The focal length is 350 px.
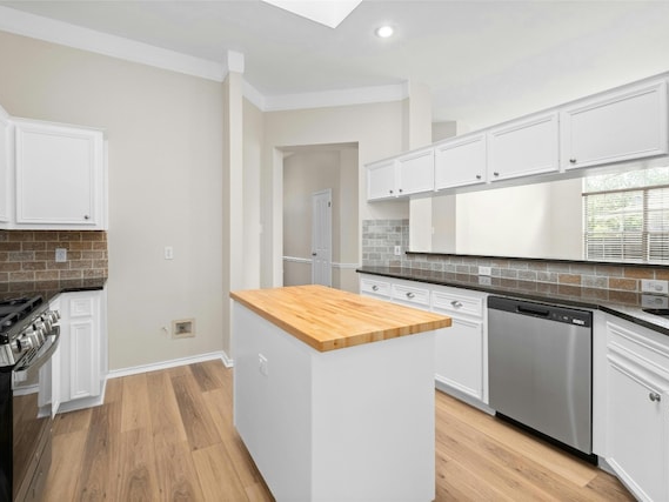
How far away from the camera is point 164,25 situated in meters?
2.92

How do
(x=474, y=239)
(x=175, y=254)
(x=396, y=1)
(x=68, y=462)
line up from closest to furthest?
(x=68, y=462) → (x=396, y=1) → (x=175, y=254) → (x=474, y=239)

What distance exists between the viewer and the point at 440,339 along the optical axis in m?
2.75

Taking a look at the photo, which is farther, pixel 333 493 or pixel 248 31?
pixel 248 31

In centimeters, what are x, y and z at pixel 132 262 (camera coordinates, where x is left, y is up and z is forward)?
(185, -11, 316)

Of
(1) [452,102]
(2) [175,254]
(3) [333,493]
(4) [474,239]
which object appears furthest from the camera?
(4) [474,239]

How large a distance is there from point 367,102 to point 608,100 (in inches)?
102

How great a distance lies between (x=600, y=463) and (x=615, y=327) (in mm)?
787

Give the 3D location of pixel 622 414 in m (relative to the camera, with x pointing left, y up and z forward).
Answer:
(-1.38, -0.79, 1.66)

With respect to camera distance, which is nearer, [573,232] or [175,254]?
[175,254]

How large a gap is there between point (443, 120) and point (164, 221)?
4.28 meters

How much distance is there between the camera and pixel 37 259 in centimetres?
273

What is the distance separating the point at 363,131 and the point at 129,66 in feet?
8.00

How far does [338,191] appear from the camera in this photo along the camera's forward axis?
5633 mm

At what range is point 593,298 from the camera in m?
1.98

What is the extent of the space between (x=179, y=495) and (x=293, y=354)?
1047mm

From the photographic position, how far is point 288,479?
1417mm

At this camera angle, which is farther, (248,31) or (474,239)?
(474,239)

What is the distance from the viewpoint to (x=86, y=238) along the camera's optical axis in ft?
9.53

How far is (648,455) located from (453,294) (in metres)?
1.35

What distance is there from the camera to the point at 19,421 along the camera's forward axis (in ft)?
4.48

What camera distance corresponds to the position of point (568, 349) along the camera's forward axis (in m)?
1.93

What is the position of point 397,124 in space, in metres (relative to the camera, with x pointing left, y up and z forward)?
(-0.75, 1.50, 4.07)
